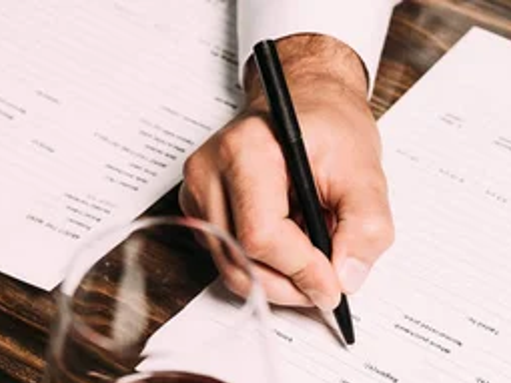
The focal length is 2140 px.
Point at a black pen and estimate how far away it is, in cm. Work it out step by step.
Pixel: (299, 165)
Edges: (263, 41), (351, 341)
Span in the image = sqrt((351 - 263)^2 + (341 - 41)^2) = 313 px
Physical span ≈ 12.5 cm
Distance from the camera = focal length * physical span / span in the image = 2140 * 12.5 / 313 = 85.5 cm
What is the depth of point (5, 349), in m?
0.842
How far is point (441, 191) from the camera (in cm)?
91.0
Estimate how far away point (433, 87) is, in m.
0.960
